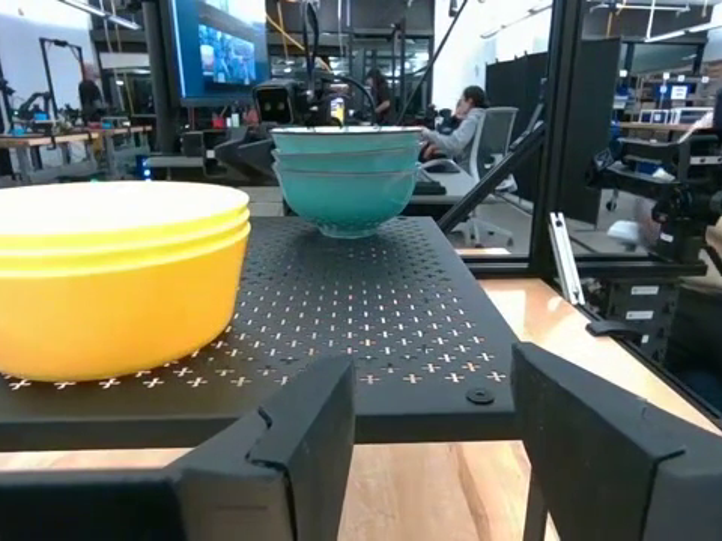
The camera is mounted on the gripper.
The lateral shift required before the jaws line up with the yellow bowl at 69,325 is 4.6 inches to the left.
